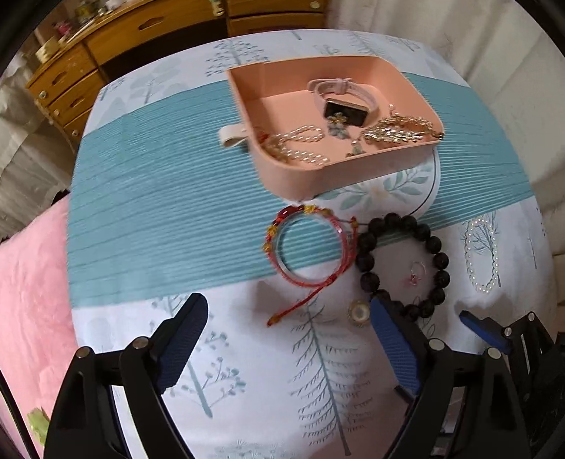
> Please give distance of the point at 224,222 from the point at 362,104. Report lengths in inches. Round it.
8
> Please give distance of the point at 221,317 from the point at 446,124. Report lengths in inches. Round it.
13
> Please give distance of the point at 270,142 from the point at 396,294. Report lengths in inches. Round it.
7
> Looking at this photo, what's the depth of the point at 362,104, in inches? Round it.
9
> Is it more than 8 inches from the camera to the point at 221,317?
No
